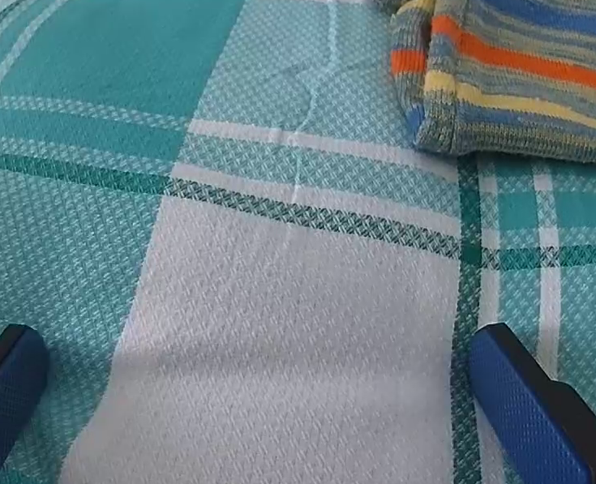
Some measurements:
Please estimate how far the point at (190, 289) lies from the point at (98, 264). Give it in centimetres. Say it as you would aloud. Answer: Two centimetres
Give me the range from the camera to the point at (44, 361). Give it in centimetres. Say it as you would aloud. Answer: Nine centimetres
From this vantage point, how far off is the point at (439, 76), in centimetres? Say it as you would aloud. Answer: Thirteen centimetres
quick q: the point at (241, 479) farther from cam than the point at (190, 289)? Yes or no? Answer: No
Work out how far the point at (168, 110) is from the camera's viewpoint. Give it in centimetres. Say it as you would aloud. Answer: Thirteen centimetres
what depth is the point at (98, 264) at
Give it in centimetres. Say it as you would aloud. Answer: Ten centimetres
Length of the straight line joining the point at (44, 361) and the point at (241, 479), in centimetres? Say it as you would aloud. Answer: Four centimetres
